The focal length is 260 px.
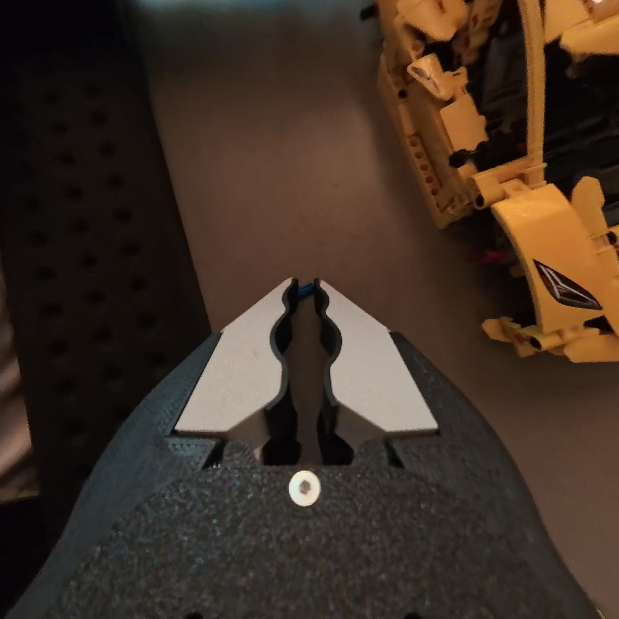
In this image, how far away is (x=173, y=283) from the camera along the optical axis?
5.89 inches

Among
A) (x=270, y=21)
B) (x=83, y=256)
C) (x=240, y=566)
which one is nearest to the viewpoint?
(x=240, y=566)

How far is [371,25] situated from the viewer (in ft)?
0.552

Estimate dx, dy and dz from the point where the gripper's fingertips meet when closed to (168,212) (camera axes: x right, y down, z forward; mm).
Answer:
(-85, -44, 6)

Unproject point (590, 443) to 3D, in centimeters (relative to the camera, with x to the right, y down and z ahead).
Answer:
(14.4, 6.9, 13.3)

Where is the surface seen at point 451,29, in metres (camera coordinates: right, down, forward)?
(0.061, -0.120, 0.111)

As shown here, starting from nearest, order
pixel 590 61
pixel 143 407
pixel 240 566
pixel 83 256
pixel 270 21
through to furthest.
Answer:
1. pixel 240 566
2. pixel 143 407
3. pixel 590 61
4. pixel 83 256
5. pixel 270 21

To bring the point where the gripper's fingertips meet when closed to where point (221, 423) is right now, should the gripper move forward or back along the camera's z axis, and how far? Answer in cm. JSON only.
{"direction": "back", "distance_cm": 8.7}

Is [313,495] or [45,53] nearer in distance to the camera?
[313,495]

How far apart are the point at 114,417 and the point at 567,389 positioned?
239 mm

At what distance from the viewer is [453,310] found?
0.147m

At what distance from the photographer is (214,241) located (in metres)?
0.165

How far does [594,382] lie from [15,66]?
0.388 metres

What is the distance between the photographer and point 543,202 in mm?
101

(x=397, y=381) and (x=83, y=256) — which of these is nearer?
(x=397, y=381)

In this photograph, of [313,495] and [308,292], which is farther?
[308,292]

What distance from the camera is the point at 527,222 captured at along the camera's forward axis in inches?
3.96

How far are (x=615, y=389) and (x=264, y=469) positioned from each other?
187 millimetres

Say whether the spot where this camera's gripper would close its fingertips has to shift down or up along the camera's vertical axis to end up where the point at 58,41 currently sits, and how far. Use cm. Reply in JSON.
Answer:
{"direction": "up", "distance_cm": 15.6}

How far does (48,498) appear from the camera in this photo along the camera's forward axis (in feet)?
0.433

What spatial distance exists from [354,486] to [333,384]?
0.093 feet

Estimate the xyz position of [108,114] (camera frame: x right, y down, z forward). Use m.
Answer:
(-0.124, -0.120, 0.160)

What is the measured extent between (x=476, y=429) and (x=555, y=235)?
0.085m

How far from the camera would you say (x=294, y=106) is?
0.168 metres

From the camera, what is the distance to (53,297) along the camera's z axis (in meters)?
0.147

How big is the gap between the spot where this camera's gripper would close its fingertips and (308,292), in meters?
0.006
